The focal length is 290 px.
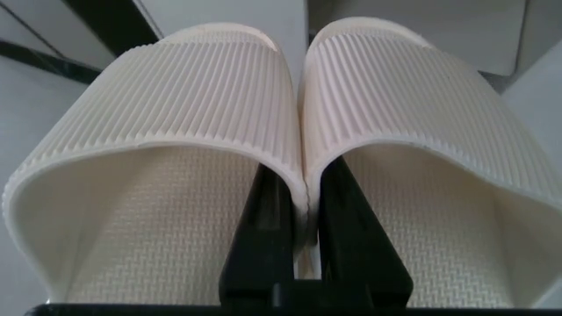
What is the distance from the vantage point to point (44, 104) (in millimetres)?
804

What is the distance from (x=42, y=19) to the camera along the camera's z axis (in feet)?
1.729

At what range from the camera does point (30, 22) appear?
20.26 inches

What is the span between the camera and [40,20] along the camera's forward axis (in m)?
0.526

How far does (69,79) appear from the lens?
0.622m

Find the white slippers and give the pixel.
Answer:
(202,104)

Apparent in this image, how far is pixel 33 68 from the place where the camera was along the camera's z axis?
62.6 cm
